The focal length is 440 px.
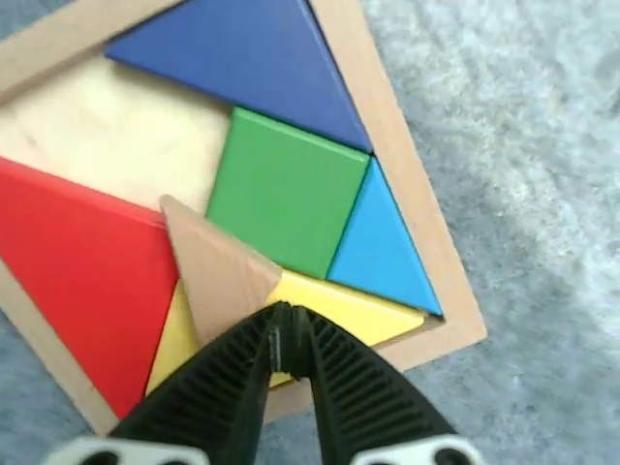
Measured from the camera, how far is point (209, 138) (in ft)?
0.373

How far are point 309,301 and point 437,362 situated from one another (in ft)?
0.158

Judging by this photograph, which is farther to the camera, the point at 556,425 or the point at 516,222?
the point at 556,425

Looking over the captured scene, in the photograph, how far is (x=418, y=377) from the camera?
139mm

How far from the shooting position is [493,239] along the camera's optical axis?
125mm

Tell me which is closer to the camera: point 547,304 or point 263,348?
point 263,348

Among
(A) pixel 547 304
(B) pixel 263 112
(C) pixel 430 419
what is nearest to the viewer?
(C) pixel 430 419

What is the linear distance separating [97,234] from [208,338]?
1.56 inches

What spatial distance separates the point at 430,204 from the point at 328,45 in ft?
0.153

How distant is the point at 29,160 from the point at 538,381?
0.162 metres

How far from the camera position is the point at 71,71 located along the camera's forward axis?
4.27 inches

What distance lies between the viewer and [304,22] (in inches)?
3.94

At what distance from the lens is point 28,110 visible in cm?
11.1

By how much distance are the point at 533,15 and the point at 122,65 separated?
0.335 ft

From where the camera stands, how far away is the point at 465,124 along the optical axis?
11.6cm

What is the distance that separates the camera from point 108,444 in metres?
0.070

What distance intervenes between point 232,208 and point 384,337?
0.056m

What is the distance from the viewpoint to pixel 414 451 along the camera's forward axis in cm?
7.2

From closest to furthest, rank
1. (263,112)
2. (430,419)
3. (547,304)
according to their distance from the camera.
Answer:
(430,419), (263,112), (547,304)

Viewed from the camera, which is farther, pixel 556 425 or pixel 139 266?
pixel 556 425

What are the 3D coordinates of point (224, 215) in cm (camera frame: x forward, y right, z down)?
(11.2, -2.5, -0.4)

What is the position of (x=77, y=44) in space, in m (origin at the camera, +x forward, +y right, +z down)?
(0.102, -0.057, -0.044)

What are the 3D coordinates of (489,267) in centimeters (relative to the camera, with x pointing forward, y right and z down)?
(12.8, 4.9, 1.0)
